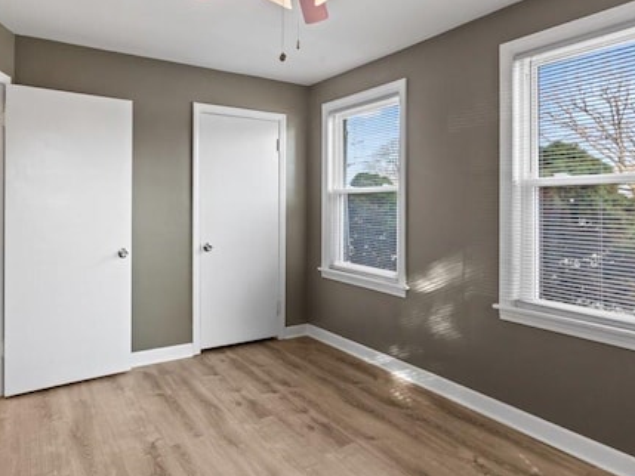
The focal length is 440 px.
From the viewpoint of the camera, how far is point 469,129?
120 inches

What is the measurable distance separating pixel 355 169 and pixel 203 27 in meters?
1.81

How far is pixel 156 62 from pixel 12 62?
107 centimetres

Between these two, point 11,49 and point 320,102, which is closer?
point 11,49

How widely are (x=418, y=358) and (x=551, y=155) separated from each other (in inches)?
65.6

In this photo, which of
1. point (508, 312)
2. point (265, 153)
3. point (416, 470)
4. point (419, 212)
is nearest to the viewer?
point (416, 470)

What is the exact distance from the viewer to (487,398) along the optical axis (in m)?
2.98

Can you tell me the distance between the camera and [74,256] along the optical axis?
3.12 metres

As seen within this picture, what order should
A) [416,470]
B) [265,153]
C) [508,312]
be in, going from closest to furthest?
1. [416,470]
2. [508,312]
3. [265,153]

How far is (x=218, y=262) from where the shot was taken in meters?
4.00

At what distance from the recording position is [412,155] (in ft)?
11.3

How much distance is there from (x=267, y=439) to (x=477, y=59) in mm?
2692

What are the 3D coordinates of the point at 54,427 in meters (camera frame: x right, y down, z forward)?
(-1.58, 1.14, 2.57)

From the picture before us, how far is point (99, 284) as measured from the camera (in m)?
3.25

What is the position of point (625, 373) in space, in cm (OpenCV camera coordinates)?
(151, 66, 241)

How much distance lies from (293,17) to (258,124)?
1.44m

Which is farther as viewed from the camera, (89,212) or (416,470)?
(89,212)

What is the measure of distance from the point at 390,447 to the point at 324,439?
36 cm

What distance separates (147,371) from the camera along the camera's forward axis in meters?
3.48

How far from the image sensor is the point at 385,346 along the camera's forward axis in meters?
3.72

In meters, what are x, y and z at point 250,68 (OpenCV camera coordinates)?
(-0.61, -1.53, 3.89)

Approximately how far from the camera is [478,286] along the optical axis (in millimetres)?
3019

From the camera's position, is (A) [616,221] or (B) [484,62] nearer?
(A) [616,221]
